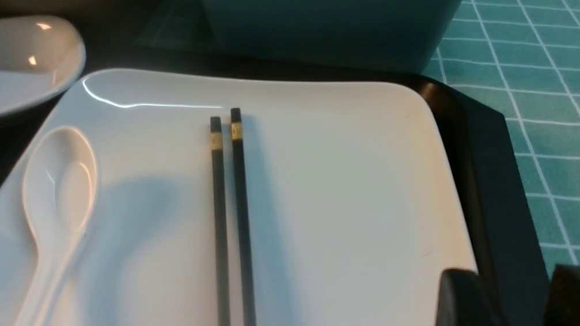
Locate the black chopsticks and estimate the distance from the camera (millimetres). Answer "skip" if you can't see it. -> (242,213), 291 millimetres
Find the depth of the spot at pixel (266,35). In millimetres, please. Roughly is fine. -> 408 millimetres
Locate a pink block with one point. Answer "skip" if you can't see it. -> skip
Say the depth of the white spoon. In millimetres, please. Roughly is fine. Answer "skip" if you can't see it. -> 300 millimetres
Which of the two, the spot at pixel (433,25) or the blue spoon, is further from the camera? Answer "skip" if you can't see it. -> skip
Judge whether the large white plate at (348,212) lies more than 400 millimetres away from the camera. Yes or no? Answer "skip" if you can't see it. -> no
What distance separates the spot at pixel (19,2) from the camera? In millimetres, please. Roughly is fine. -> 406 millimetres
